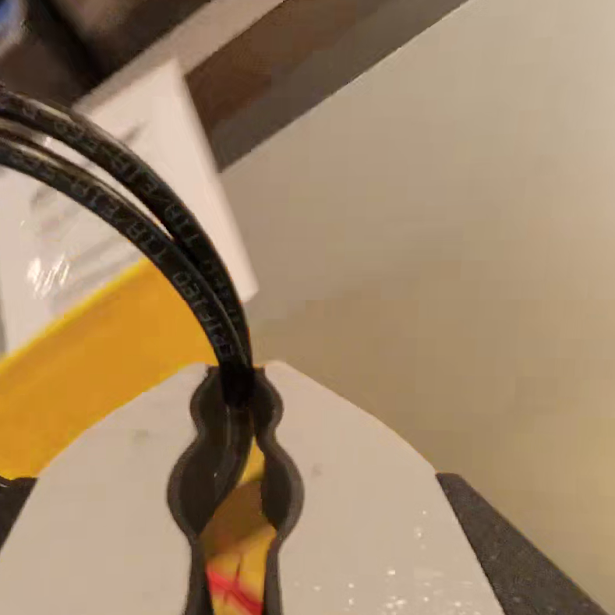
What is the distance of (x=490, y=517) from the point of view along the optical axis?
8.7 cm

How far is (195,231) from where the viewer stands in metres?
0.117

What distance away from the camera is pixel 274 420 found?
0.108 meters

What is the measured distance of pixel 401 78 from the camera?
515mm

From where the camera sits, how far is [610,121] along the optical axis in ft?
1.440

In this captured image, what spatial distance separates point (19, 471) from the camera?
42.4 centimetres

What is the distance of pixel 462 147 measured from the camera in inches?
18.32

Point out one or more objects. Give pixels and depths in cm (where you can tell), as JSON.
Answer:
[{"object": "yellow bin", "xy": [72, 361], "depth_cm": 38.4}, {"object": "red cord", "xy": [242, 604]}, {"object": "coiled black cord", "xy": [8, 143]}]
